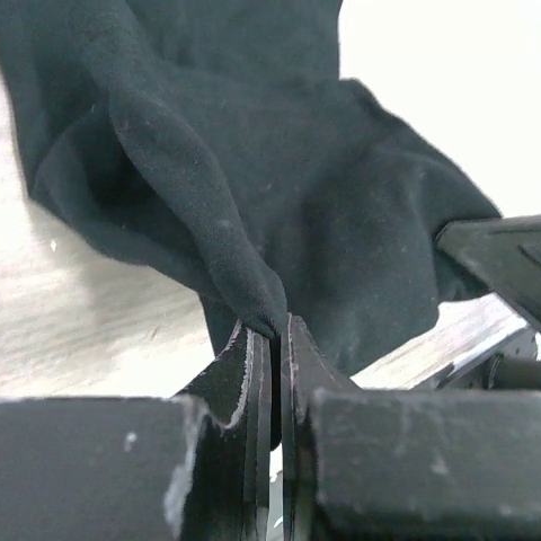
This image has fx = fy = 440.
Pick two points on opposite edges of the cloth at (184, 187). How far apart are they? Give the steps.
Physical size ≈ 21.6 cm
Edge pixels: (27, 187), (476, 187)
Size in the image = 476 - 27 = 449 px
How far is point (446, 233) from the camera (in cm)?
21.0
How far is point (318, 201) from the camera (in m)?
0.23
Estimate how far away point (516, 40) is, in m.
0.55
